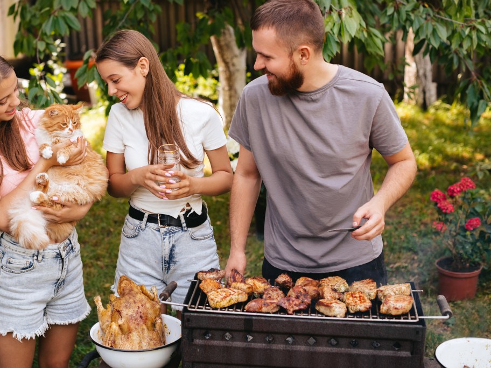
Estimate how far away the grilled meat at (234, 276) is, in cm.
241.6
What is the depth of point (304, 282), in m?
2.385
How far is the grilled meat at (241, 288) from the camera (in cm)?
231.1
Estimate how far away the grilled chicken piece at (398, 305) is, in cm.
204.3
